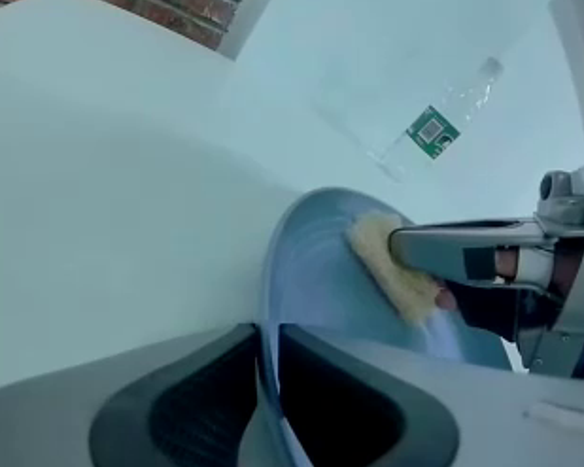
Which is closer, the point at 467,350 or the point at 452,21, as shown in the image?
the point at 467,350

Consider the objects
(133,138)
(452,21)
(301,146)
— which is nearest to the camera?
(133,138)

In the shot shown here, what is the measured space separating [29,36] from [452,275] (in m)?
0.371

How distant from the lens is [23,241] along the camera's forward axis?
93mm

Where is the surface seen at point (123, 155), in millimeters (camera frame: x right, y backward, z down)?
(-104, -154, -46)

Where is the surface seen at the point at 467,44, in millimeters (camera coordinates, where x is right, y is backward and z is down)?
(310, -387, -311)

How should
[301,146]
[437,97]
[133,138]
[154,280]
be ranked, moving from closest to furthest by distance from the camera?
[154,280] → [133,138] → [301,146] → [437,97]

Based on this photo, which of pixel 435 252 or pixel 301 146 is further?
pixel 301 146

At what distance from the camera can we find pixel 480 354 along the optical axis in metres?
0.217

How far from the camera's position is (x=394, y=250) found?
0.677 feet

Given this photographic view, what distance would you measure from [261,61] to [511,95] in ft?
1.743

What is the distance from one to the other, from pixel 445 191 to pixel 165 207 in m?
0.683

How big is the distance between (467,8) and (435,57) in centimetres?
9.8

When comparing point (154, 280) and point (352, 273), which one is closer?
point (154, 280)

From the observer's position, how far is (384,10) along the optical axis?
33.0 cm

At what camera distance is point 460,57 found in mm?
406

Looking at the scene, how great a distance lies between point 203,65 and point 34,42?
19.0 cm

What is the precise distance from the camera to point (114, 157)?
0.148 metres

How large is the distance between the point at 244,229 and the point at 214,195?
1.23 inches

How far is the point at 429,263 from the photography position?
0.185 m

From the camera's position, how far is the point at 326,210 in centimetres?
19.4

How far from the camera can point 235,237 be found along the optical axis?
178 millimetres

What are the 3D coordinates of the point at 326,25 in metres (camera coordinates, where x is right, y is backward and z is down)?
(0.054, -0.338, -0.290)
